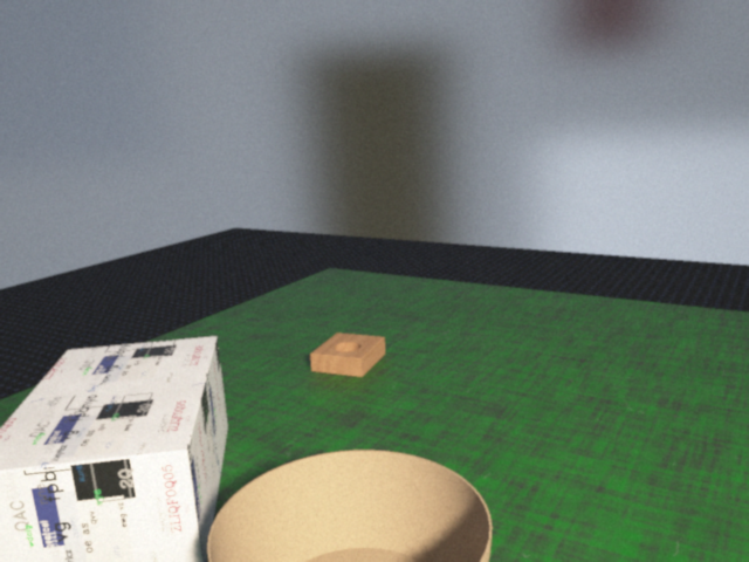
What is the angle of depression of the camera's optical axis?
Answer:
15 deg
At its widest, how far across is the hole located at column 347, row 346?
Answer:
0.03 m
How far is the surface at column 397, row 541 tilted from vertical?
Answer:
24 deg
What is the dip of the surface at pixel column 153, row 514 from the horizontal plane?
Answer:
90 deg
